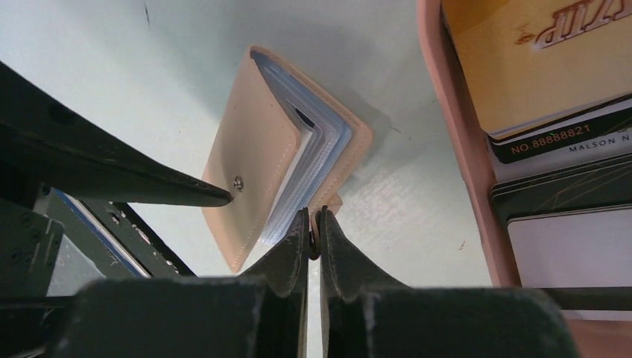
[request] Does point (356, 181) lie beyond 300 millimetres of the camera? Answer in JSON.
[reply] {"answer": false}
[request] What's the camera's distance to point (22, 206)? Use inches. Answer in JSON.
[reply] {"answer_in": 5.2}
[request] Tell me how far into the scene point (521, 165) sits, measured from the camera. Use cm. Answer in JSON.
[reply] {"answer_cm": 12.9}
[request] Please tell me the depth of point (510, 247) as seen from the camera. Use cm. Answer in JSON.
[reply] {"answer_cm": 14.2}
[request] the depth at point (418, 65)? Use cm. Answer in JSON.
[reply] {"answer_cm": 14.2}
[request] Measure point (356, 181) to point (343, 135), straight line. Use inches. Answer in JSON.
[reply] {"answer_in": 1.8}
